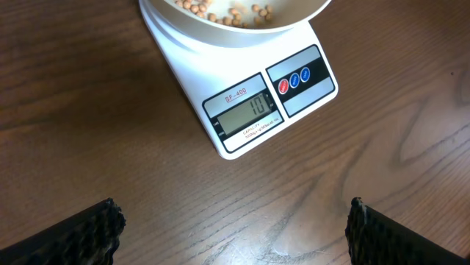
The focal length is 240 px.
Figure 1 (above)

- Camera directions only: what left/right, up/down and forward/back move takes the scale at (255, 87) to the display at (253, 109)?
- 0.001 m to the left / 0.021 m down / 0.001 m back
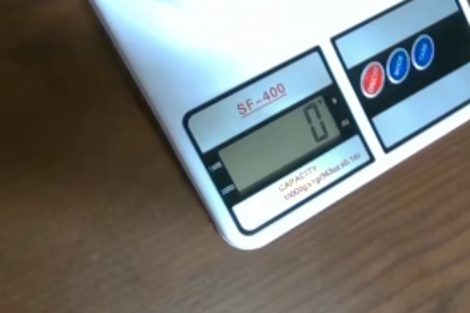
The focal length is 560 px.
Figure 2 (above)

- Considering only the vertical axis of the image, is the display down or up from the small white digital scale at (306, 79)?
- down
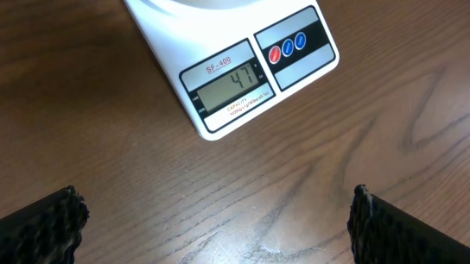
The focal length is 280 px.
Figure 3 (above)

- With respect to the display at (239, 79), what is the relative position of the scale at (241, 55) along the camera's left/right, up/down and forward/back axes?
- 0.001 m to the right / 0.020 m up / 0.001 m forward
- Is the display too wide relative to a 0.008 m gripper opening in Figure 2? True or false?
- true
